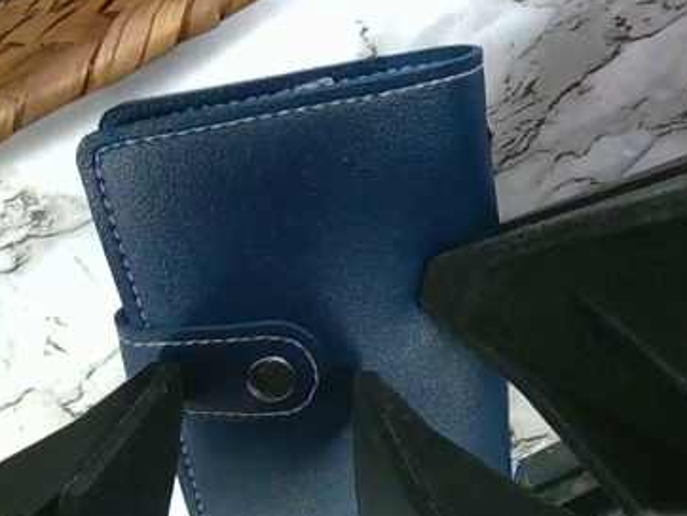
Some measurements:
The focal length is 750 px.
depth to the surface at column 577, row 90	15.5 cm
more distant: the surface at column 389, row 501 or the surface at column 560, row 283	the surface at column 560, row 283
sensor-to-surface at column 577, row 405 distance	12.7 cm
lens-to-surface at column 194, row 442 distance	15.3 cm
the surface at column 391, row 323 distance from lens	14.9 cm
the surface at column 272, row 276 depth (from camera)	14.2 cm
